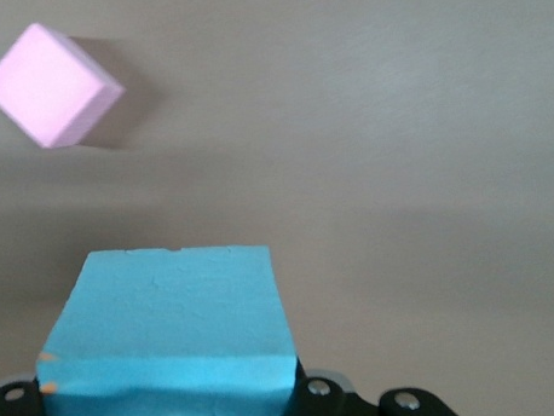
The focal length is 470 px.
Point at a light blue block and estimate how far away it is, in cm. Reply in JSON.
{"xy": [167, 359], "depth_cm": 10.7}
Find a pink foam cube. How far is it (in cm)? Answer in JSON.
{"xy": [50, 87], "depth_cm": 30.7}
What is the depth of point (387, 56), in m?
0.350
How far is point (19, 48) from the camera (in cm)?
30.7
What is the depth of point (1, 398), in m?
0.109
